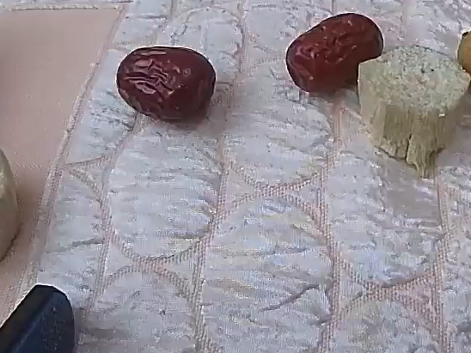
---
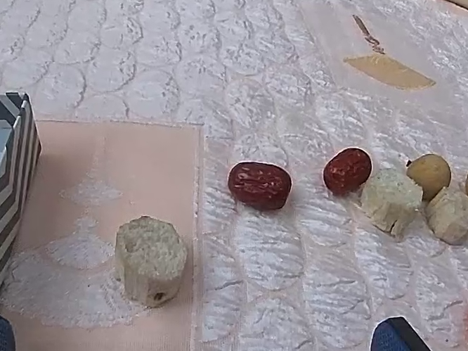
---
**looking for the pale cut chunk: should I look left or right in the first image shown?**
Right.

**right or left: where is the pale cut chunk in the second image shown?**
Left.

